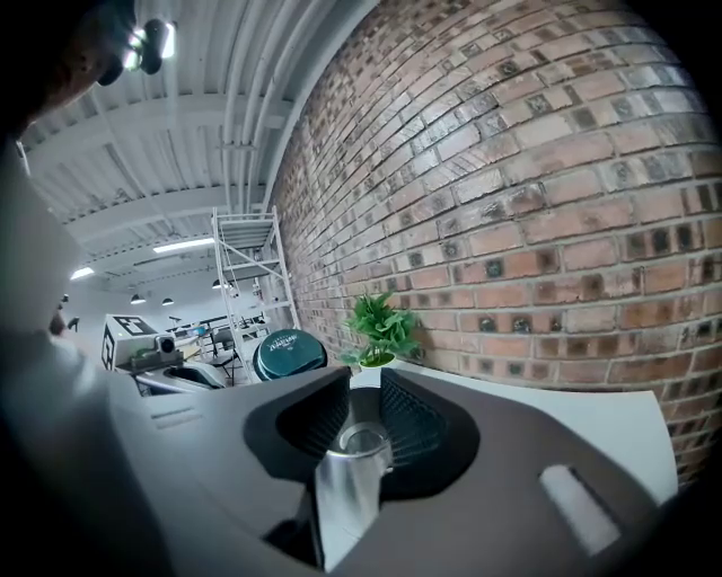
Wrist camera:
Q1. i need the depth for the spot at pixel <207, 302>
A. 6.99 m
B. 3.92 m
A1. B

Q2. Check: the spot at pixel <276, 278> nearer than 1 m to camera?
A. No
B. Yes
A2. A

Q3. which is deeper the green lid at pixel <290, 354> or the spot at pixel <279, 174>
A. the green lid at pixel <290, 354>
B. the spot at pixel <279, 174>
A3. B

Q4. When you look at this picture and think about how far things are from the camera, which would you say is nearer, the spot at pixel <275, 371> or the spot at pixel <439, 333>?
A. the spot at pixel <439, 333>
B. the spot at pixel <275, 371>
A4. B

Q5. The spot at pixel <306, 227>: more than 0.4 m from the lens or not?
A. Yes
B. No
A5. A

